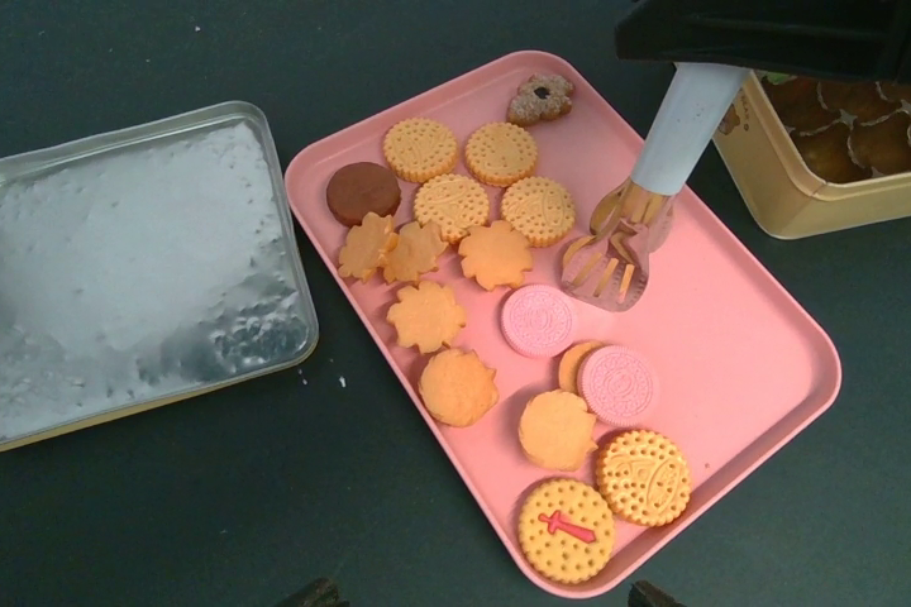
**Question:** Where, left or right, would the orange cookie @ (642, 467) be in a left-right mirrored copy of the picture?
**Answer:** Left

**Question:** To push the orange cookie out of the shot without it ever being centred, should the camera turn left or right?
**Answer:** Left

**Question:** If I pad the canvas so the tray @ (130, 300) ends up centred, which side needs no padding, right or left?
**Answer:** Right

